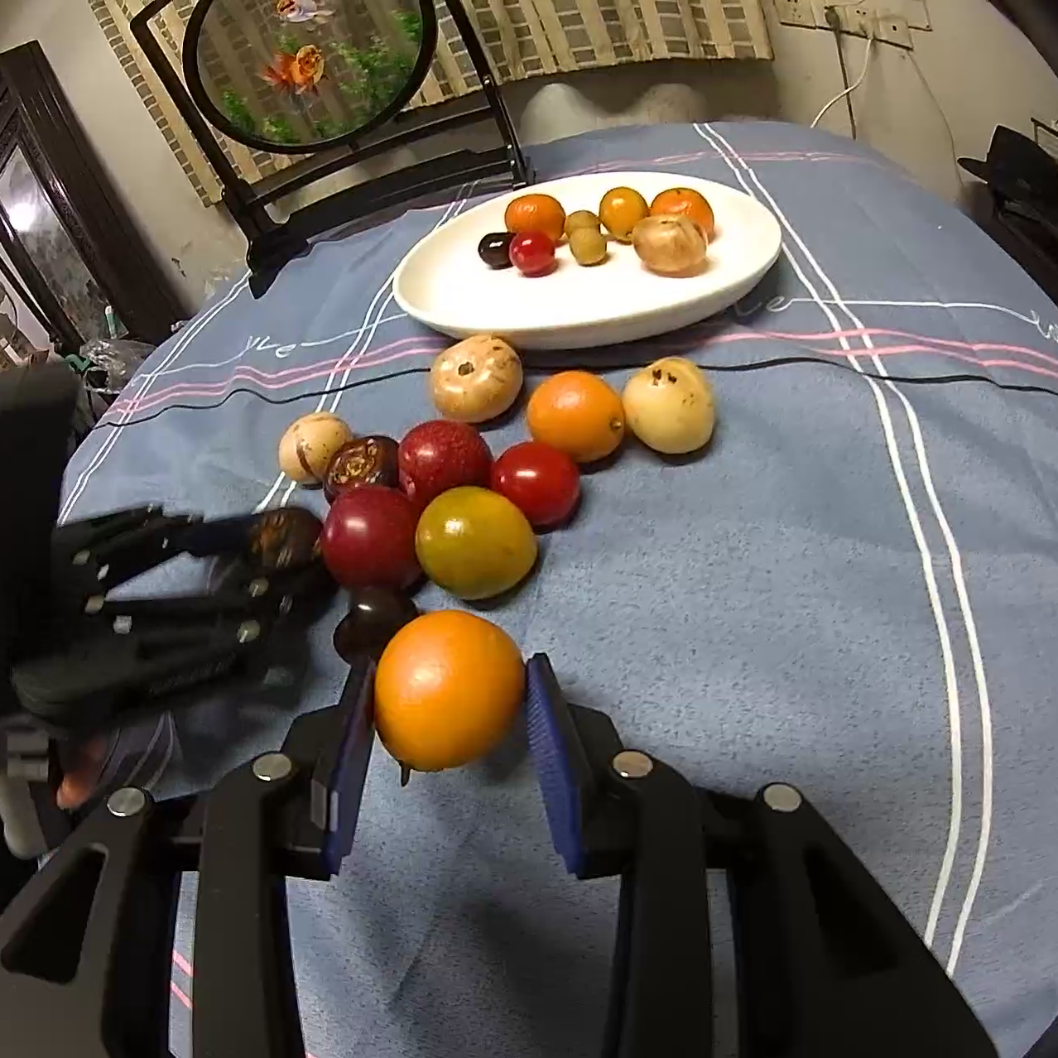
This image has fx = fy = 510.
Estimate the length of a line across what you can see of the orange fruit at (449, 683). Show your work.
Physical span ≈ 3.6 cm
Opposite edges: (449, 609), (449, 768)
Span in pixels = 768 - 609 = 159 px
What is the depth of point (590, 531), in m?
0.182
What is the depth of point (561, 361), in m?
0.247
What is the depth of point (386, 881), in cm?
12.9
